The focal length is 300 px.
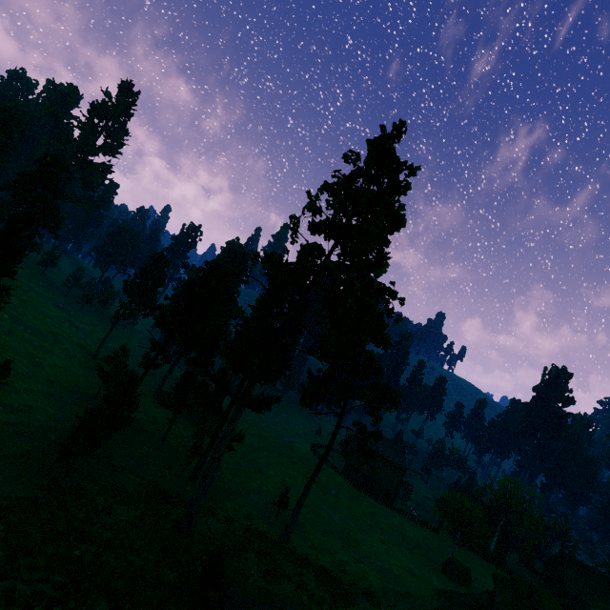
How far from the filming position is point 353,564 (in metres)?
32.9

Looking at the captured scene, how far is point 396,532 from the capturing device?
52.0 metres

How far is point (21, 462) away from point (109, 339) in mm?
55886

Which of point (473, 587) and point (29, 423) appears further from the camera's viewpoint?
point (473, 587)

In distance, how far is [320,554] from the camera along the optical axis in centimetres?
3325

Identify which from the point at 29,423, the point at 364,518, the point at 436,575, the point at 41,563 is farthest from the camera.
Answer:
the point at 364,518

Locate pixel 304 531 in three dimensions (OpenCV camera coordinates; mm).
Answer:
(-59, 27855, 37531)

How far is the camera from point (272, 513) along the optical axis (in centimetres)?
3841

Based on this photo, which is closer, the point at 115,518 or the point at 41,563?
the point at 41,563

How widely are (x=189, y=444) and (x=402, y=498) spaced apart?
2113 inches

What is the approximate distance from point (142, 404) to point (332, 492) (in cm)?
3752

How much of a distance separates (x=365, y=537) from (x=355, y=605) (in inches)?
867

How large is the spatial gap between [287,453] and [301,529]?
2597 cm

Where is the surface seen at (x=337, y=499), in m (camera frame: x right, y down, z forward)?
(5.87, 34.77, 54.41)

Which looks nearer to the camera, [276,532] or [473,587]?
[276,532]

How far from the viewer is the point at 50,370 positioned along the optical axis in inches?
1817

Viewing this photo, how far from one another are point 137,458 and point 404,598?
30.7 metres

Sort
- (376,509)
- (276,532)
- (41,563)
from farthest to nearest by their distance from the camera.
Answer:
(376,509)
(276,532)
(41,563)

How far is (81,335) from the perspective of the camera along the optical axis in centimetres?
6625

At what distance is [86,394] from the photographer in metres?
46.6

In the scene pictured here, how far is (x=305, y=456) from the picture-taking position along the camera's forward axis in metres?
64.8

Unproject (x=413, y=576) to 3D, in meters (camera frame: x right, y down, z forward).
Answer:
(12.84, 32.17, 36.19)

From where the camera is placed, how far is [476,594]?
84.4 feet
